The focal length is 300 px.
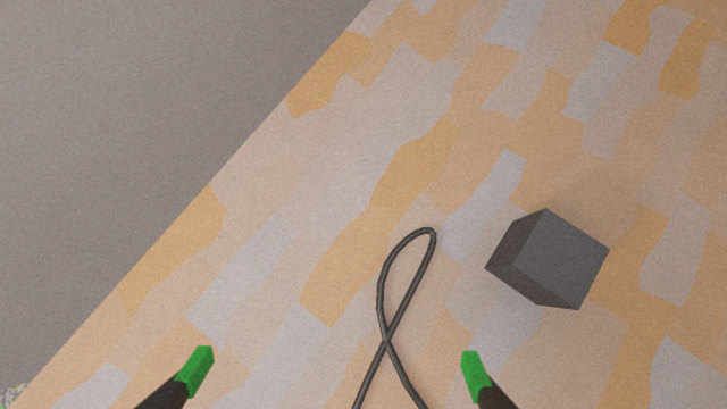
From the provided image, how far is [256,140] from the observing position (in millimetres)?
293

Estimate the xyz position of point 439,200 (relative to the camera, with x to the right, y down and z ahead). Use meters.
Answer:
(0.071, -0.004, 0.279)

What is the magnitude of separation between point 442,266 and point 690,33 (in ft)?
1.27

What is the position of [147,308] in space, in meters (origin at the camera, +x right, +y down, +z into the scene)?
(-0.183, 0.088, 0.253)

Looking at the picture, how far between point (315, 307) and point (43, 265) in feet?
1.57

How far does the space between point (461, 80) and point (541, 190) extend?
13.7 centimetres

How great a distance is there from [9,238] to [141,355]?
12.62 inches

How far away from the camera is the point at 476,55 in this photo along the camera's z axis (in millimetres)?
321

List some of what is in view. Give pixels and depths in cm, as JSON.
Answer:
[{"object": "cube", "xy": [548, 260], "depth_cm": 21.4}]

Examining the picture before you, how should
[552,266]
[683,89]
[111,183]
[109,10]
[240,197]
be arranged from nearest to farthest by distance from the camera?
[552,266] < [240,197] < [683,89] < [109,10] < [111,183]

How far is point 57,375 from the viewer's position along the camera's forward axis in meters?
0.24

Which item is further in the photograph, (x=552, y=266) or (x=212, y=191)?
(x=212, y=191)

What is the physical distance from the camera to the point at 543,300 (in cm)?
23.5

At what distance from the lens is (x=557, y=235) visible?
21.9 centimetres

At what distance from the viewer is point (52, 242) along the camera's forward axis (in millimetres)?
439

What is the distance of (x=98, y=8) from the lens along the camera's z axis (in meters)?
0.33

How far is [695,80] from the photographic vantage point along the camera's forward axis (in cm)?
31.5

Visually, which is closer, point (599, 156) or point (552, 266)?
point (552, 266)
